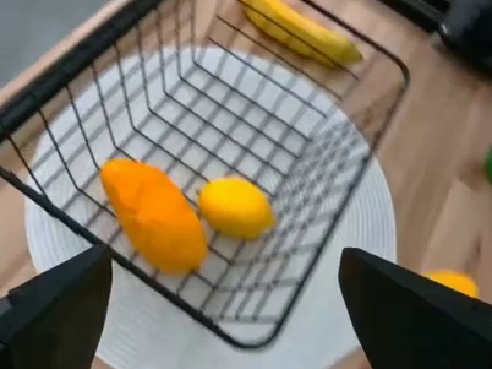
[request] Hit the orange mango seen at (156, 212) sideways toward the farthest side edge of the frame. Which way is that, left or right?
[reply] right
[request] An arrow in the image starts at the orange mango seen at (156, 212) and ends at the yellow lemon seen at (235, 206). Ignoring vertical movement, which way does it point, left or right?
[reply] right
